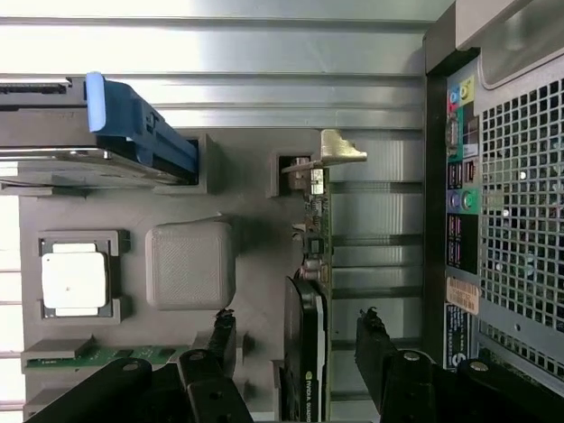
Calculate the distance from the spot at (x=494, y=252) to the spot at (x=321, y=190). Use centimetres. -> Around 10.5 centimetres, point to point.
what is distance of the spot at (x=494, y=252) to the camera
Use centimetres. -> About 19.6 centimetres from the camera.
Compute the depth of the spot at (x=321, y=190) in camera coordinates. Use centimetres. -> About 17.8 centimetres.
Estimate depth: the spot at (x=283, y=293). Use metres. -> Maybe 0.259 metres.
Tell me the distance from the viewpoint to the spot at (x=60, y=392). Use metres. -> About 0.246 metres from the camera.
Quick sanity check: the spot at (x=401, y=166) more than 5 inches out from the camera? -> Yes
